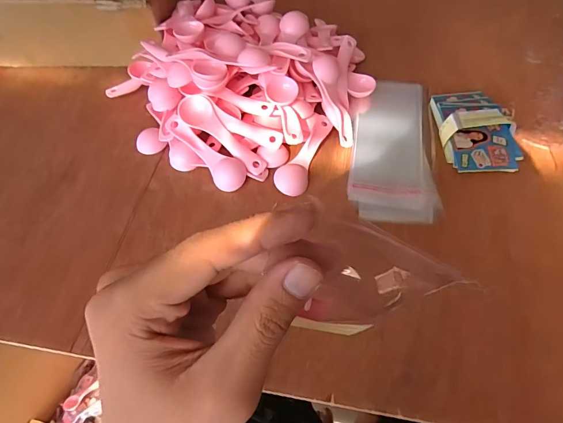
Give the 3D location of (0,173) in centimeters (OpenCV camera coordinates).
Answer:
(-31.7, -4.3, 42.1)

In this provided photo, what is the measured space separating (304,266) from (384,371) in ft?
0.653

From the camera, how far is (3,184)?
1.348ft

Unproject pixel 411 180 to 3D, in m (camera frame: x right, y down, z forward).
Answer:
(0.135, -0.033, 0.387)

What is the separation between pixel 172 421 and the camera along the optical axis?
0.130 m

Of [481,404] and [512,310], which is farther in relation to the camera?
[512,310]

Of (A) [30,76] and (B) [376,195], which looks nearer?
(B) [376,195]

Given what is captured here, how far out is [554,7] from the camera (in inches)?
21.44

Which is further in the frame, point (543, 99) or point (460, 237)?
point (543, 99)

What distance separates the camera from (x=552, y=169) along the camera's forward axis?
1.285 feet

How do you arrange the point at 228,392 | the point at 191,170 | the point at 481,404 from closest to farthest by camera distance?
the point at 228,392 → the point at 481,404 → the point at 191,170

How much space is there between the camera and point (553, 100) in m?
0.449

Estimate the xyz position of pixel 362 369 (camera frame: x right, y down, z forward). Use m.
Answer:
(0.063, 0.123, 0.289)

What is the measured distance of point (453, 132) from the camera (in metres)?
0.391

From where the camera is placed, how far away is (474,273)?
1.077 ft

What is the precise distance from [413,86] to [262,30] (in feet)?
0.674

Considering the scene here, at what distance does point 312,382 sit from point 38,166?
0.372 metres

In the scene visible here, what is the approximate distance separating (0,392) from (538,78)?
1.086 meters

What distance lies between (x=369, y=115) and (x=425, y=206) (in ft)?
0.458

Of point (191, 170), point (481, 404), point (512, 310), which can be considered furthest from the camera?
point (191, 170)

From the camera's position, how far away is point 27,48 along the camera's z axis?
524mm

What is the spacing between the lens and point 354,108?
457 millimetres

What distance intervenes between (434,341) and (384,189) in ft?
0.498
